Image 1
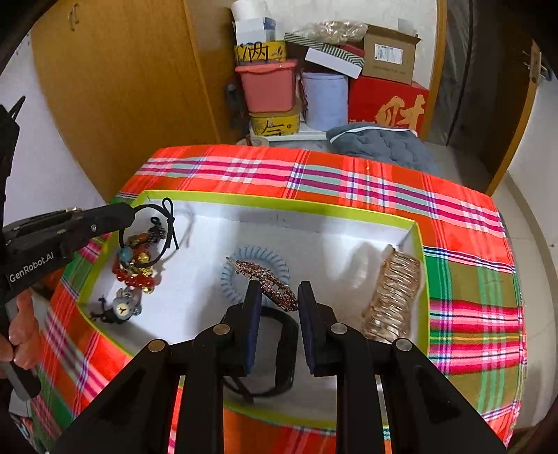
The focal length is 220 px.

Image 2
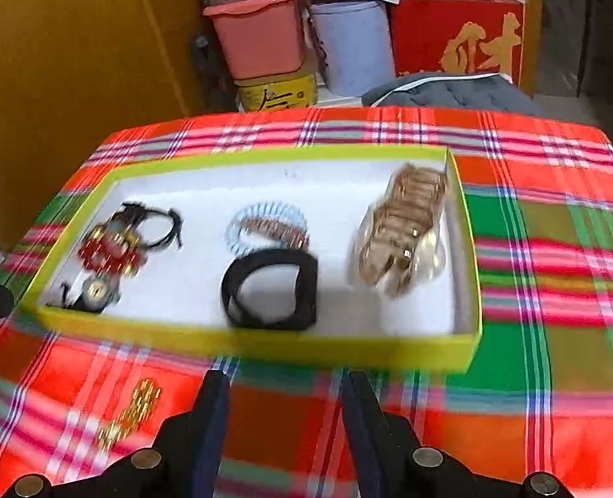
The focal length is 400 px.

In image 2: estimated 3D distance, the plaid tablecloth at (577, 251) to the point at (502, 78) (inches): 32
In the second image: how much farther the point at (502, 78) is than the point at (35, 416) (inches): 25
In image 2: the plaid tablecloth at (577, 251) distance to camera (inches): 9
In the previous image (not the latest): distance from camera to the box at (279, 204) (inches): 7
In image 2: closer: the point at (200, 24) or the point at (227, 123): point at (227, 123)
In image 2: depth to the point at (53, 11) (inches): 21
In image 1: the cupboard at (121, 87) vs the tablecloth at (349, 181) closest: tablecloth
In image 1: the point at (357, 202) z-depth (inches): 8
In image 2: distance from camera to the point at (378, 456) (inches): 3
